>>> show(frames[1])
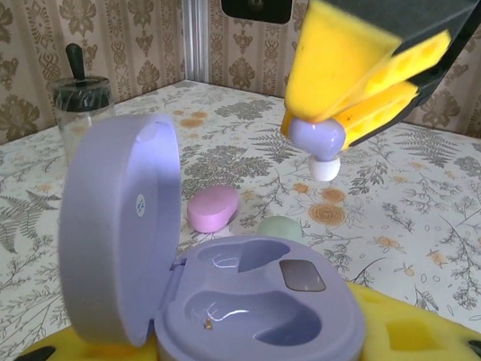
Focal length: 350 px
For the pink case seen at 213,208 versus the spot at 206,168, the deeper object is the spot at 206,168.
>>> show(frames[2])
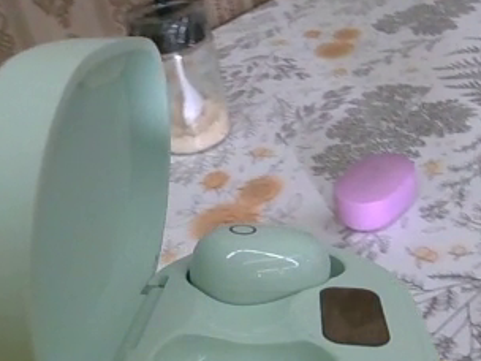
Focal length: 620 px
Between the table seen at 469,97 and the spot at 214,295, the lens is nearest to the spot at 214,295.
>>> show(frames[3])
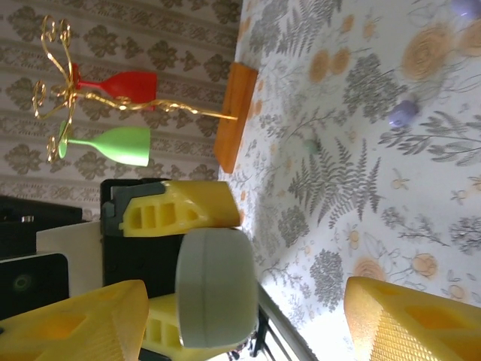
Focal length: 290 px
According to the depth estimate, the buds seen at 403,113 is 22.8 cm from the camera.
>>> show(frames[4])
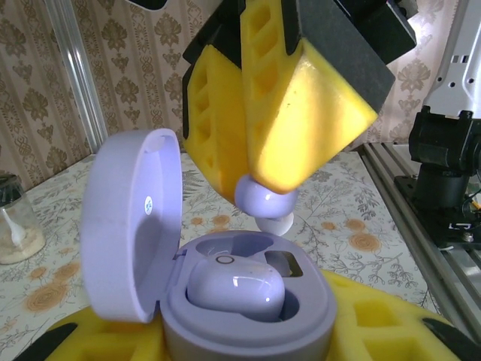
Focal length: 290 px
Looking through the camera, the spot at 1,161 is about 58.0 cm away.
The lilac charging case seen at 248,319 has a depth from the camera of 5.4 cm.
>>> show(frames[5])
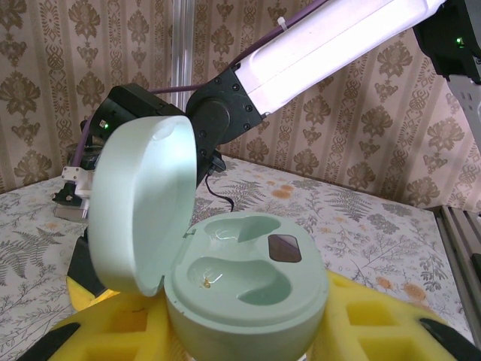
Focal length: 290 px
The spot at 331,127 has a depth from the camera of 72.0 cm.
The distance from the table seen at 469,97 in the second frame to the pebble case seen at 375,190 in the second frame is 18.0 cm.
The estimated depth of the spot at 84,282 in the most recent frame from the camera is 26.5 cm.
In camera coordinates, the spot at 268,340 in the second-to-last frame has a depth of 5.0 cm.
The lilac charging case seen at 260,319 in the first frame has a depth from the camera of 6.7 cm.
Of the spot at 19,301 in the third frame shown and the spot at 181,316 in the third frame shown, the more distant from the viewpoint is the spot at 19,301 in the third frame shown.
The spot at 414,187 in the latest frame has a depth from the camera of 68.3 cm.
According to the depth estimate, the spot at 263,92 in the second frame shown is 56.4 cm from the camera.
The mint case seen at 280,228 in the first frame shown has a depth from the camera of 31.3 cm.
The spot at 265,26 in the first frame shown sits 73.3 cm from the camera.
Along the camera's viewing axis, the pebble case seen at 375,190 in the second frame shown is 36.7 cm out.
